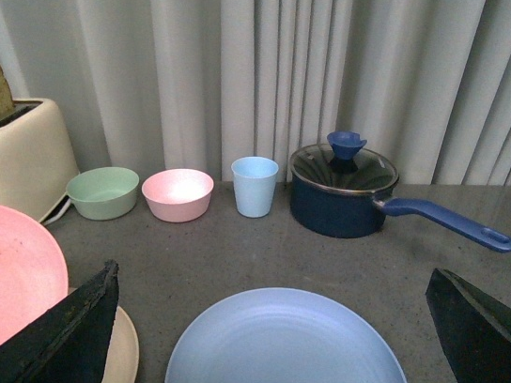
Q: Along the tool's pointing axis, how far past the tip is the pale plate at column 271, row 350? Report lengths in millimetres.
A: 183 mm
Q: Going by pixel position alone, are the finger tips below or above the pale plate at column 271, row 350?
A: above
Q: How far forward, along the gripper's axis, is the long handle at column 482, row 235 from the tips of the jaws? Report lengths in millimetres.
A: 273 mm
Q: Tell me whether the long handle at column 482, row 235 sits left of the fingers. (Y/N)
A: N
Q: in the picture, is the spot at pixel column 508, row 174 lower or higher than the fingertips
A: higher
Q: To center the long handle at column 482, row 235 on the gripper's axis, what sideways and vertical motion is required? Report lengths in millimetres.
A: right by 271 mm / down by 185 mm
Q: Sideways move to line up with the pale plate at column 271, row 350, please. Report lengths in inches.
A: right by 1.0 in
